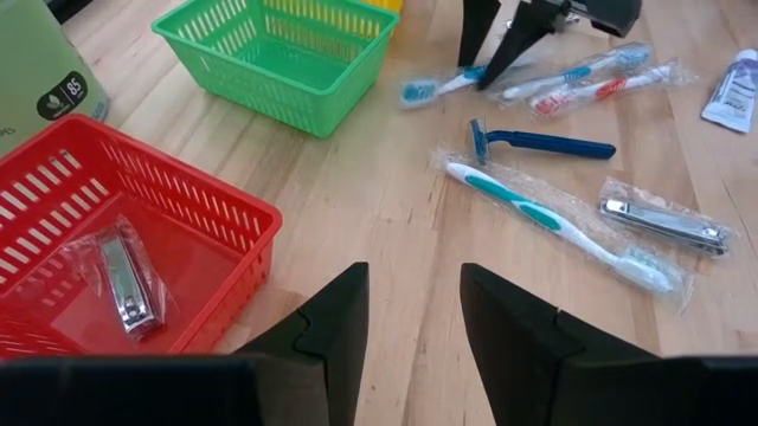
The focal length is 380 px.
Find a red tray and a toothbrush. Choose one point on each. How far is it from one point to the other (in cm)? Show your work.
Red tray: pixel (83, 176), depth ≈ 23.5 cm
Toothbrush: pixel (630, 268), depth ≈ 23.8 cm
Gap in the image plane ≈ 34.5 cm
Depth gap = 23.8 - 23.5 = 0.3 cm
Total distance = √(gap in the image plane² + depth gap²) = √(34.5² + 0.3²) = 34.5 cm
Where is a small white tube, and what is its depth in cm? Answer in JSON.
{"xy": [727, 111], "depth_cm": 33.3}
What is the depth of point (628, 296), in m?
0.239
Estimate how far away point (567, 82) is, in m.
0.352
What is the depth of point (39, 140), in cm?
21.0
